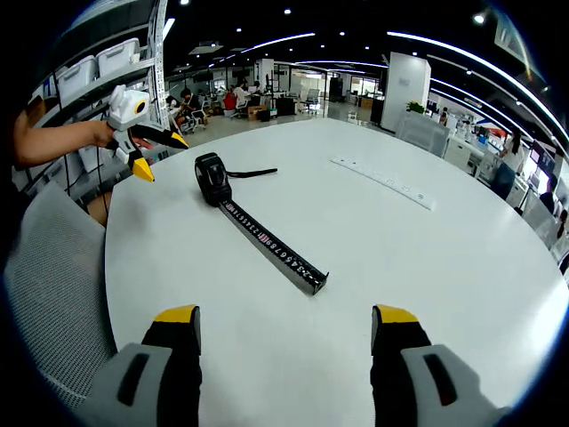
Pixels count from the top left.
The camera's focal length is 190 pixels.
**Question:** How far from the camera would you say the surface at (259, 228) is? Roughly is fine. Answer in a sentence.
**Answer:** The surface at (259, 228) is at a depth of 0.3 m.

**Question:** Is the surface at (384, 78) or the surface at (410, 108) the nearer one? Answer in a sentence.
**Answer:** Comparing the surface at (384, 78) with the surface at (410, 108), the nearer to the camera is the surface at (410, 108).

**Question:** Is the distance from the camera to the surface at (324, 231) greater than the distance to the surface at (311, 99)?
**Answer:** no

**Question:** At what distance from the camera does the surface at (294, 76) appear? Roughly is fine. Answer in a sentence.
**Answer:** Relative to the camera, the surface at (294, 76) sits at a depth of 4.7 m.

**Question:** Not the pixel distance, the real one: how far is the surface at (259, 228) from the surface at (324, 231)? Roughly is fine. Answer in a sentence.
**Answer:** Going straight from the surface at (259, 228) to the surface at (324, 231) covers 0.1 m.

